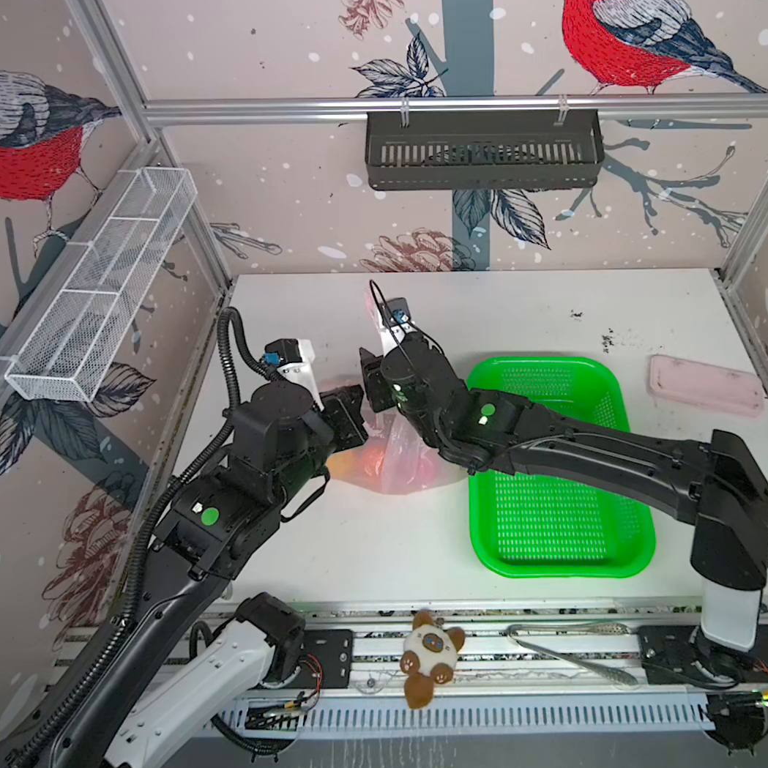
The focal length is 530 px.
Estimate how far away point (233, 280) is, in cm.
127.9
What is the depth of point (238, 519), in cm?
46.4
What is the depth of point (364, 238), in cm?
123.4
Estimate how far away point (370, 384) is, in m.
0.664
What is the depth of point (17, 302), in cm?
71.4
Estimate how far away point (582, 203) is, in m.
1.163
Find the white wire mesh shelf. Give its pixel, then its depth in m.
(132, 234), 0.889 m
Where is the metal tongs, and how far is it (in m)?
(610, 629), 0.771 m
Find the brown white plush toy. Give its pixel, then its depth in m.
(432, 649), 0.726 m
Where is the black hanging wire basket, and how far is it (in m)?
(397, 159), 0.963 m
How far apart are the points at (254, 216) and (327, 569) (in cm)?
74.7
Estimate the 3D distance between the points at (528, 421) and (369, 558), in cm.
45.6
